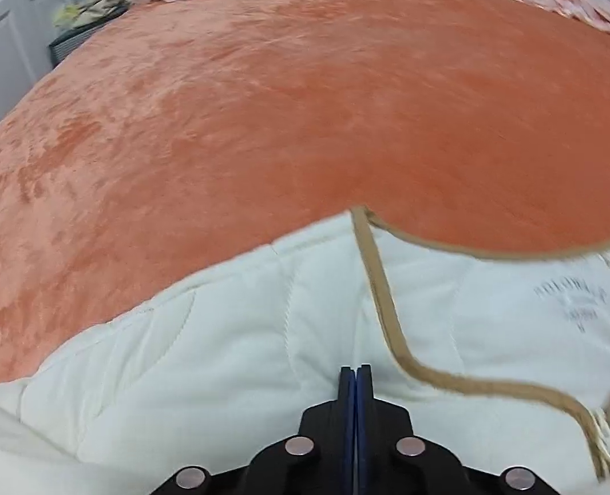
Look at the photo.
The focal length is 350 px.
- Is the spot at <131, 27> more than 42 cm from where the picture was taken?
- Yes
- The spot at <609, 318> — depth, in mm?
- Approx. 115 mm
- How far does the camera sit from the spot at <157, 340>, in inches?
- Approx. 5.2 in
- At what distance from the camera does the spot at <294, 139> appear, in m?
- Approx. 0.211 m
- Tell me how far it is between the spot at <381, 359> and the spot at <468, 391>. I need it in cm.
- Approx. 3.3 cm
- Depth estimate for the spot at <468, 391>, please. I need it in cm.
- Approx. 10.6 cm
